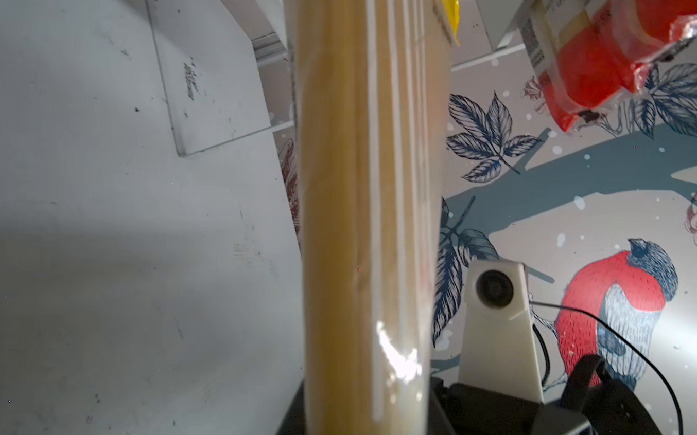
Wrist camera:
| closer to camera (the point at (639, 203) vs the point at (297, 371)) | the point at (297, 371) |
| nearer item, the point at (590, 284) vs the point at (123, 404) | the point at (123, 404) |
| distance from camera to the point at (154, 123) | 32 cm |
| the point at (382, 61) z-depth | 6 cm |
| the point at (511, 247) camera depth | 67 cm |
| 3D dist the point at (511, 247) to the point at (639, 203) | 25 cm |
